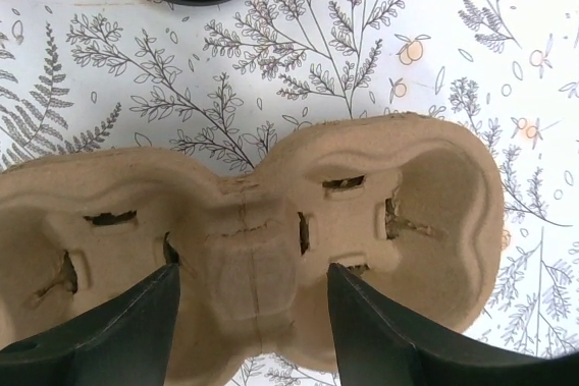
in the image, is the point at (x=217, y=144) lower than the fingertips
No.
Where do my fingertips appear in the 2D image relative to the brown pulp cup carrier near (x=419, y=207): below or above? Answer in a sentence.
The fingertips appear below the brown pulp cup carrier near (x=419, y=207) in the 2D image.
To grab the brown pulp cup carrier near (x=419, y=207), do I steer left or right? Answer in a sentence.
From the hand's current position, the brown pulp cup carrier near (x=419, y=207) is to the right.
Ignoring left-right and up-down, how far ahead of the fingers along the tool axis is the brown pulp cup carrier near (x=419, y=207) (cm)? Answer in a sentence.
Along where the gripper points, the separation between its tips and the brown pulp cup carrier near (x=419, y=207) is 4.1 centimetres.
